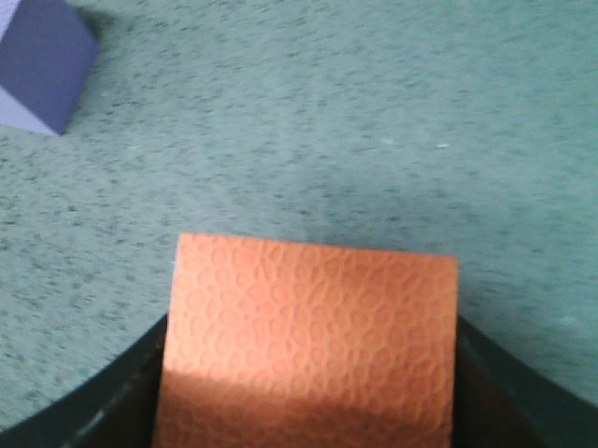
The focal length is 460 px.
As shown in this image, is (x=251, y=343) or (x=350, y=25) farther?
(x=350, y=25)

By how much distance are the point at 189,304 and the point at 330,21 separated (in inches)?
8.65

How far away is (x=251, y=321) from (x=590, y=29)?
10.52 inches

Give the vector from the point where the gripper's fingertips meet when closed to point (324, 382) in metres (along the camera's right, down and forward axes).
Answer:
(0.002, -0.002, -0.035)

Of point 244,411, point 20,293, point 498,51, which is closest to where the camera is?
point 244,411

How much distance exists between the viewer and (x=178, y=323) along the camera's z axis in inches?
3.42

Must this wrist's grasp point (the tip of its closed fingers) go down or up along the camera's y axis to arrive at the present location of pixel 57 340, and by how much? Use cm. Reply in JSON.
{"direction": "down", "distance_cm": 2.7}

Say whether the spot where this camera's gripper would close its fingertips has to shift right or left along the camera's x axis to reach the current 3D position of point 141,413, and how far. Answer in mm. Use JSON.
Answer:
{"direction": "left", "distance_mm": 27}

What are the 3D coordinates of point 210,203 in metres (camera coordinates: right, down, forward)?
(-0.043, -0.005, 0.232)

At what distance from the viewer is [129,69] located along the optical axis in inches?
10.11

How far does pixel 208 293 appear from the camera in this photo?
8.8 centimetres

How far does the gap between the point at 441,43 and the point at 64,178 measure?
213mm

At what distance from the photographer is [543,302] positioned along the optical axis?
8.24 inches

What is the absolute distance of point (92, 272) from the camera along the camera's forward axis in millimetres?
223

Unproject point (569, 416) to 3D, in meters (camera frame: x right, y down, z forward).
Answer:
(0.039, 0.029, 0.065)

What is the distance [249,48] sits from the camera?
0.852ft

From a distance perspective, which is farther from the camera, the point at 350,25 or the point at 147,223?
the point at 350,25

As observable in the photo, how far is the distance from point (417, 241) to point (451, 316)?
138 millimetres

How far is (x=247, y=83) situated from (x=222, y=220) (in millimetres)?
79

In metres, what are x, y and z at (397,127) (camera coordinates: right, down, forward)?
(0.053, -0.045, 0.240)

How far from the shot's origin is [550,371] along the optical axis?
20.0 centimetres

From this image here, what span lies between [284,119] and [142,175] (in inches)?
3.13

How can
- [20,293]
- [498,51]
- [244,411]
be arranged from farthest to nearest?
1. [498,51]
2. [20,293]
3. [244,411]

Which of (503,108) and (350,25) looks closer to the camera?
(503,108)

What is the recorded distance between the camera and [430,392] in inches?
2.93

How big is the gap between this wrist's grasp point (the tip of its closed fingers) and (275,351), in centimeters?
3.4

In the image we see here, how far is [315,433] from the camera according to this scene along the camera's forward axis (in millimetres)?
80
